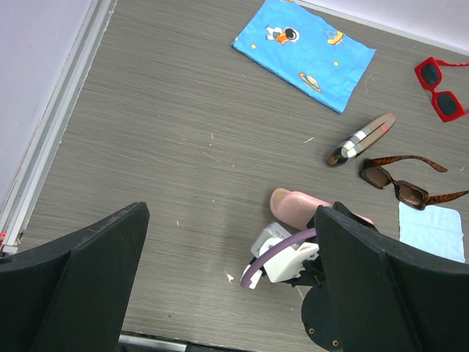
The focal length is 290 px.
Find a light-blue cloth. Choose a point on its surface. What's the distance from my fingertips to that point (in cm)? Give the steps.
Where the fingertips would meet: at (230, 209), depth ≈ 14.9 cm
Light-blue cloth: at (287, 39), depth ≈ 60.4 cm
Ahead = object depth - fingertip depth = 60.4 - 14.9 = 45.5 cm
Right of the fingertips ≈ 11.4 cm
Down from the fingertips ≈ -30.7 cm
Total distance = √(ahead² + right² + down²) = √(45.5² + 11.4² + (-30.7)²) = 56.1 cm
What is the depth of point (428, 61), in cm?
62.1
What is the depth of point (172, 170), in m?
0.492
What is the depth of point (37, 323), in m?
0.067
